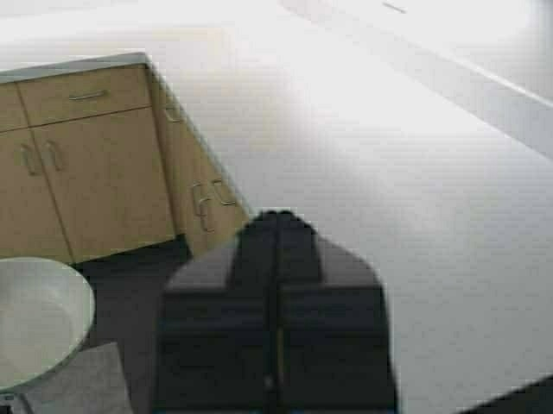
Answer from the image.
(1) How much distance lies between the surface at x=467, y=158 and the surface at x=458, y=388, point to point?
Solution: about 0.56 metres
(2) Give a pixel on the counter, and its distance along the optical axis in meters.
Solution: x=405, y=181, 1.01 metres
